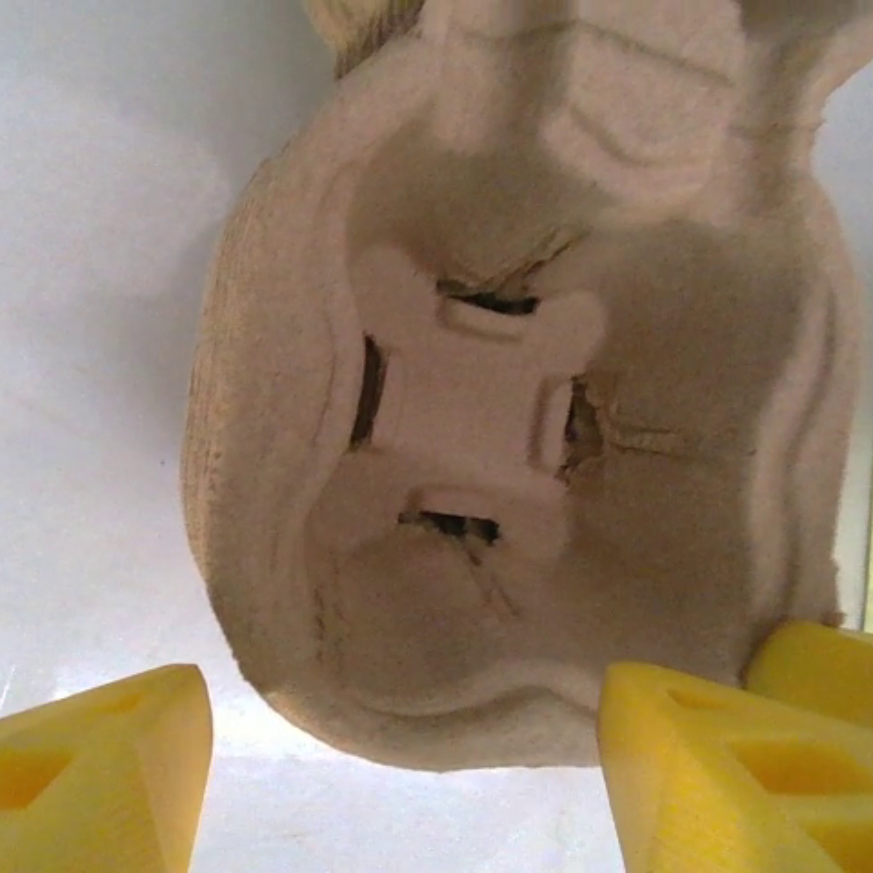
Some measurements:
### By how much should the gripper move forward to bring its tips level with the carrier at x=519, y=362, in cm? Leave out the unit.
7.2

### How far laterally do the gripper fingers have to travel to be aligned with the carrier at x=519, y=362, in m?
right by 0.024

